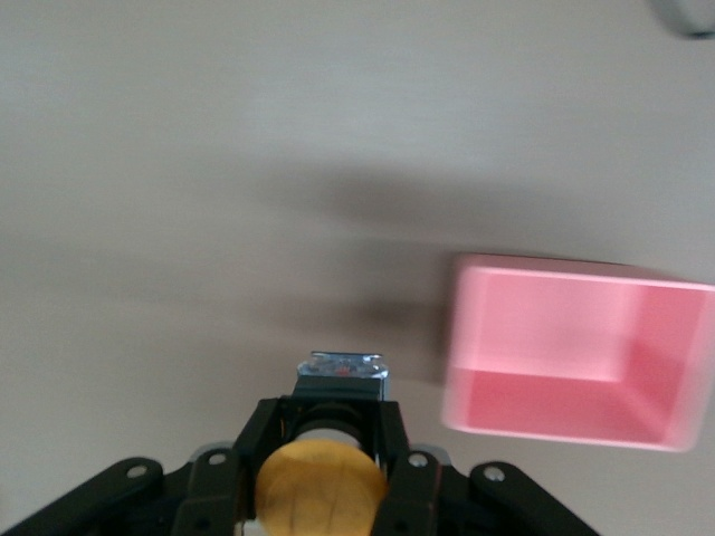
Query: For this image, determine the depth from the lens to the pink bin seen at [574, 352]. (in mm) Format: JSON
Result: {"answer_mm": 327}
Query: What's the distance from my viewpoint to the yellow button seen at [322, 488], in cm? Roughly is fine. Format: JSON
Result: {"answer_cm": 12}
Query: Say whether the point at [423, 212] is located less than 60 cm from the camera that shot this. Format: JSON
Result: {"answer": true}
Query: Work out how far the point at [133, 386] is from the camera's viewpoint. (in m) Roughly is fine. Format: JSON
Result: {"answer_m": 0.36}
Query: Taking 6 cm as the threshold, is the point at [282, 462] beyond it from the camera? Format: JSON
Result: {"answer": true}
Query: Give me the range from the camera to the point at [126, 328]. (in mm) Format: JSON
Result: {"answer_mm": 343}
